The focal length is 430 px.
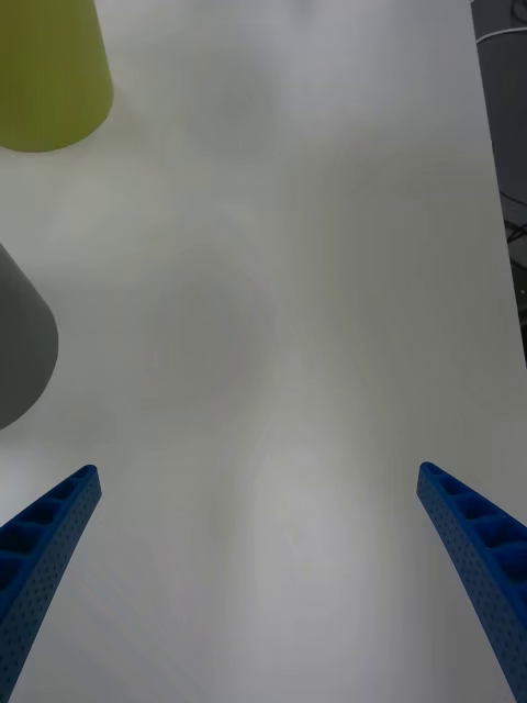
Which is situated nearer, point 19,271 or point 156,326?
point 19,271

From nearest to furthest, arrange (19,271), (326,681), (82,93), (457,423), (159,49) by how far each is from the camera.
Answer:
(326,681), (19,271), (457,423), (82,93), (159,49)

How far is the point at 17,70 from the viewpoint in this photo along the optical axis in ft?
1.22

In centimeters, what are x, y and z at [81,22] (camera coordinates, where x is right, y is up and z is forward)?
(-16.4, 30.2, 39.0)

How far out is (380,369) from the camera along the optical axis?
1.277ft

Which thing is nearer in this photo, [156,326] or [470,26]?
[156,326]

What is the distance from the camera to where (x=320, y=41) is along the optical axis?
21.11 inches

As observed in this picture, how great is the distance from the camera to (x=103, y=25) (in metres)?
0.53

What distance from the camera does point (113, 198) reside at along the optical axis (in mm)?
445

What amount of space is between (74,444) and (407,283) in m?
0.34

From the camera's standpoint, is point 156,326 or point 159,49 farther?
point 159,49

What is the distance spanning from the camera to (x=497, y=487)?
35.7 centimetres

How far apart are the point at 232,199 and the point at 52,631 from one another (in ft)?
1.34

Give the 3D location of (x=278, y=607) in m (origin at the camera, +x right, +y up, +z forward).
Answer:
(0.012, -0.191, 0.321)

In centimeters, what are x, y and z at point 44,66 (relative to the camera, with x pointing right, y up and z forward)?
(-19.5, 25.7, 38.3)

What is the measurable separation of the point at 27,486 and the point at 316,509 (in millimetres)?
233

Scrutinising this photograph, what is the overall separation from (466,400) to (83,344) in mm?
346

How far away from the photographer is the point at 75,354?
385 millimetres

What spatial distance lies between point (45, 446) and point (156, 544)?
0.403ft

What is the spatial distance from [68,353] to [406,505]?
0.32m

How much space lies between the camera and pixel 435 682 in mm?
309

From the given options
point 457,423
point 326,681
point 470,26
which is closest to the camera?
point 326,681

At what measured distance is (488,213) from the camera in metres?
0.46
